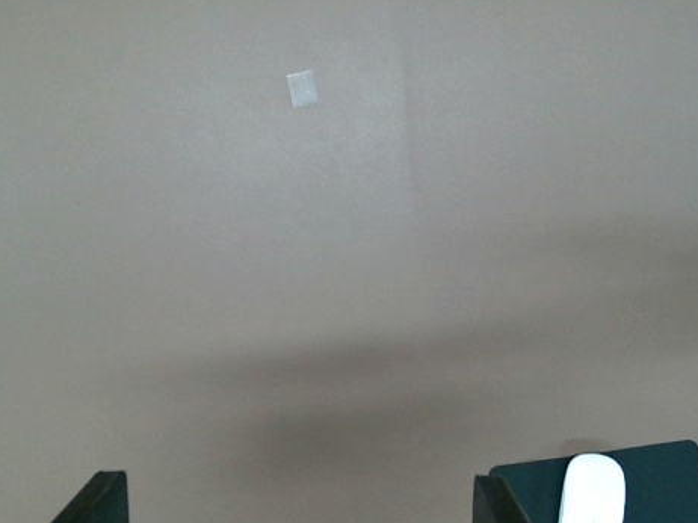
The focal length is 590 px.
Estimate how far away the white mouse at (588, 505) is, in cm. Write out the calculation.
Actual size ≈ 5.7 cm
Opposite edges: (561, 502), (622, 510)
Size in pixels = √((622 - 561)² + (510 - 502)²) = 62 px
Depth = focal length · actual size / size in pixels = 590 · 5.7 / 62 = 54.2 cm
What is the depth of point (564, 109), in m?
0.536
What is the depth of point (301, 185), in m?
0.545
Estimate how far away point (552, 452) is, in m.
0.566
